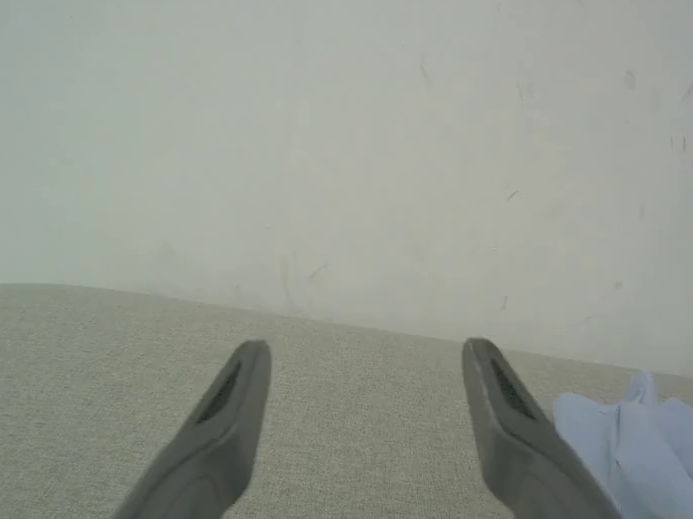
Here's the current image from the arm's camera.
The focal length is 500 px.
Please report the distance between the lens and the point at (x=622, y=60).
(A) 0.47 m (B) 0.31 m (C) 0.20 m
A
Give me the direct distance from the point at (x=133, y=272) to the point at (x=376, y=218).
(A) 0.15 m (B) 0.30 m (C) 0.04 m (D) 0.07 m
B
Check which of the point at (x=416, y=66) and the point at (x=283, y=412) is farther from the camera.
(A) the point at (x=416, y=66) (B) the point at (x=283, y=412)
A
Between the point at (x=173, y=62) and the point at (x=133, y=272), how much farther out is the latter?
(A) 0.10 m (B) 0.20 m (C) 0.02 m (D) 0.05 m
A
